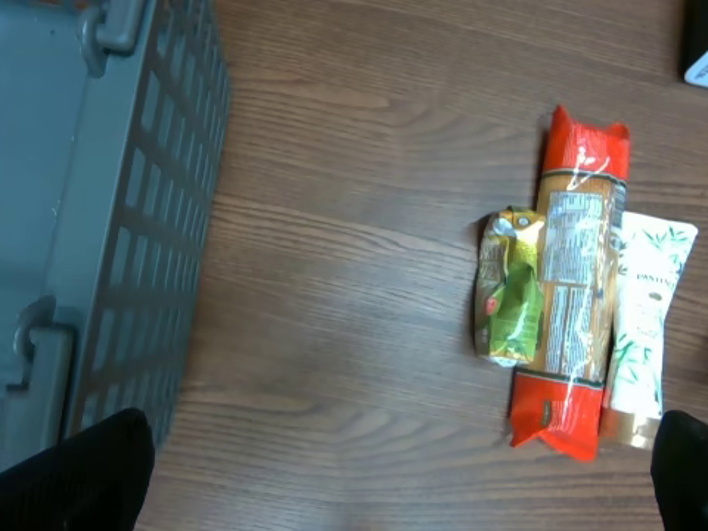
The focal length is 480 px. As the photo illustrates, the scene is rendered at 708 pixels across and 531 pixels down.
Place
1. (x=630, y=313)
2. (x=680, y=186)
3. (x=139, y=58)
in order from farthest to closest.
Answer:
(x=680, y=186) > (x=630, y=313) > (x=139, y=58)

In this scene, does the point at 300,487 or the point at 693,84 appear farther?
the point at 693,84

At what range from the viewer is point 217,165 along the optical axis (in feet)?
1.342

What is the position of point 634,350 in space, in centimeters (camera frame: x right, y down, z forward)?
(24.1, 7.3, 38.9)

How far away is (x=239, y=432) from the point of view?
0.423m

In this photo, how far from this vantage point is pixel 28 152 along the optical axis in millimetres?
419

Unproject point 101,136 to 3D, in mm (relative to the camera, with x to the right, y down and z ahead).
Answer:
(-90, -46, 179)

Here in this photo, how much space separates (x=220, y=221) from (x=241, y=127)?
8.9cm

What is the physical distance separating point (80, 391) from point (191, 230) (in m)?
0.174

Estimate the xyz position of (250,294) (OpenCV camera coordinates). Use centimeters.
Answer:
(-9.1, 2.5, 43.3)

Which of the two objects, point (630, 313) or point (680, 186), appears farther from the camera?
point (680, 186)

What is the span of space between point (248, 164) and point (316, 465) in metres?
0.274

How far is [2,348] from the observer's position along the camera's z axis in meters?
0.404

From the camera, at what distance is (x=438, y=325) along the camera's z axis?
43.2cm

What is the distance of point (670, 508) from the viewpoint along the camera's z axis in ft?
0.258

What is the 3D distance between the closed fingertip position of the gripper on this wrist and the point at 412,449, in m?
0.355

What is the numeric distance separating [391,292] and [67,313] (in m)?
0.292

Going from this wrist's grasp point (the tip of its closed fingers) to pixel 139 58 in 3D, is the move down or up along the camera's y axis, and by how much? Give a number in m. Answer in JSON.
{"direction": "up", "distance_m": 0.110}

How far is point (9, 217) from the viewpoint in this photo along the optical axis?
0.413m

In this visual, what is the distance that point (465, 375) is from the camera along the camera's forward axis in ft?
1.406

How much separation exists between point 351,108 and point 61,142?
24.8 centimetres

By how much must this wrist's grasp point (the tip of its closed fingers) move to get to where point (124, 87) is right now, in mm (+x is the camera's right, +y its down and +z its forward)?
(-90, -99, 86)

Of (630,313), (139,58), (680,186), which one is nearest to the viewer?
(139,58)

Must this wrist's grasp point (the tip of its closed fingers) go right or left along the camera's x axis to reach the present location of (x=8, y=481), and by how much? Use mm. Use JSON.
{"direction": "left", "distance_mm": 56}

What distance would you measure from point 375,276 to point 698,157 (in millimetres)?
348

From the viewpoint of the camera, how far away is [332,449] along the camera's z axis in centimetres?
42.2
